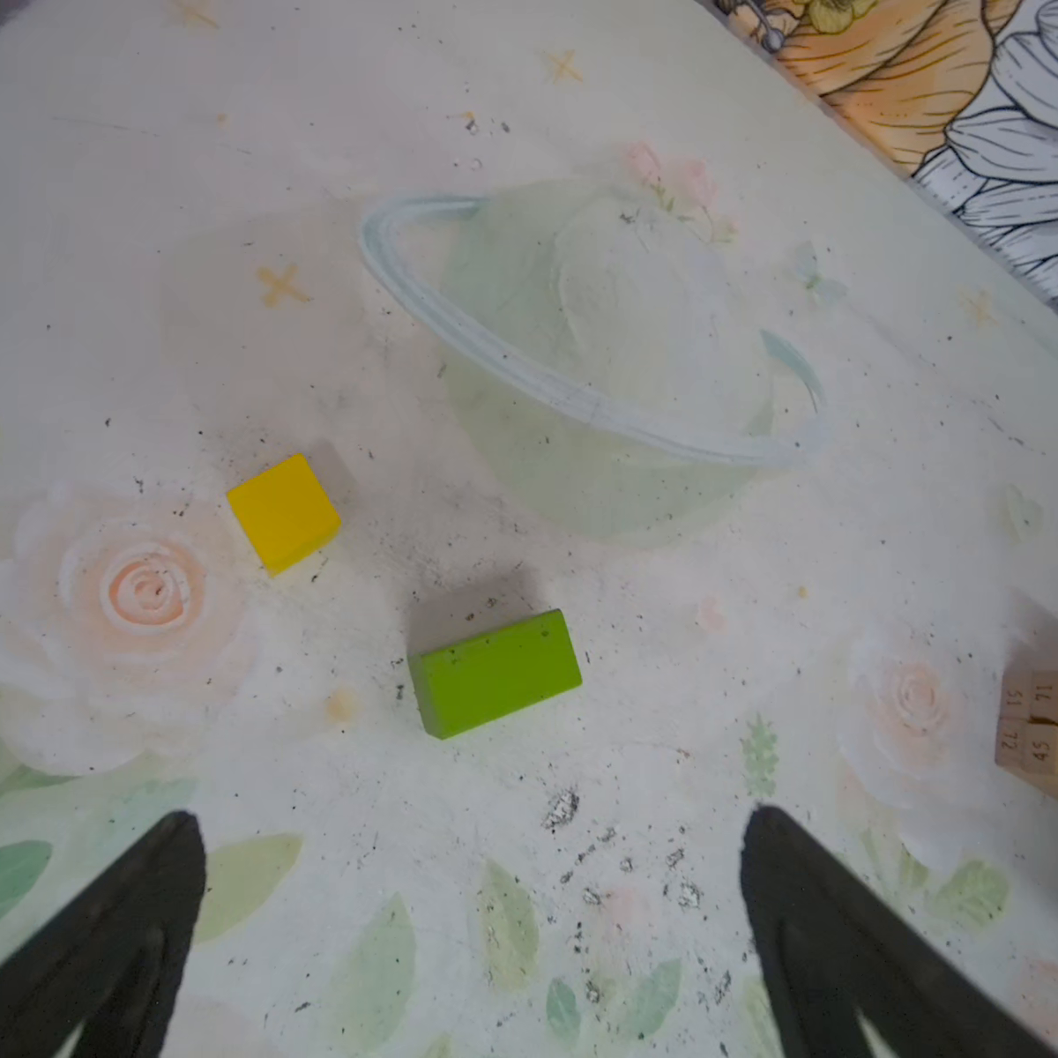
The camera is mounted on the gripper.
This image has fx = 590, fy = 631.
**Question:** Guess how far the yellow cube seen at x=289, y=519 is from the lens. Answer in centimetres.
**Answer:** 21.6 cm.

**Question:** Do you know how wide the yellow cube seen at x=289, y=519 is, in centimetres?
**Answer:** 3.1 cm.

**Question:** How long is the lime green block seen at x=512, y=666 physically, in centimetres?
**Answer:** 6.3 cm.

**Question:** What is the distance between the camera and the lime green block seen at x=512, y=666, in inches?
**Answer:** 9.0 in.

